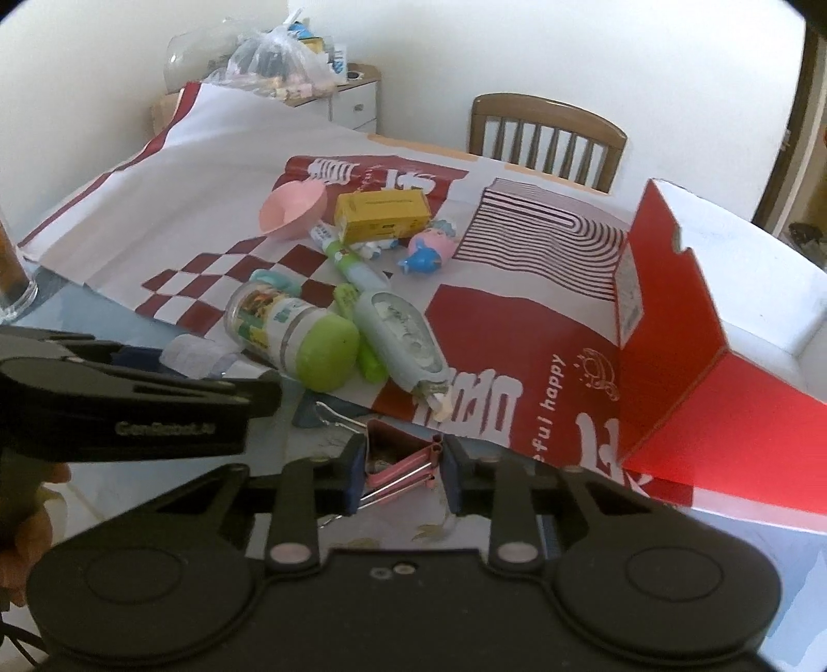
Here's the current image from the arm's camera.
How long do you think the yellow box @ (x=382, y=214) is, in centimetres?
7.8 cm

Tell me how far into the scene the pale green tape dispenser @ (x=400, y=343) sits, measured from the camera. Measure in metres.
0.222 m

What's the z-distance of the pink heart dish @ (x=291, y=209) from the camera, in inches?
12.9 in

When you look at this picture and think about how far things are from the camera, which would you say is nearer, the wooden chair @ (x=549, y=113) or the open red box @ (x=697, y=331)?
the open red box

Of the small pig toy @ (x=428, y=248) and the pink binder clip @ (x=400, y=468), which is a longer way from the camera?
the small pig toy

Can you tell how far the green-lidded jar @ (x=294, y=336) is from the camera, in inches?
7.9 in

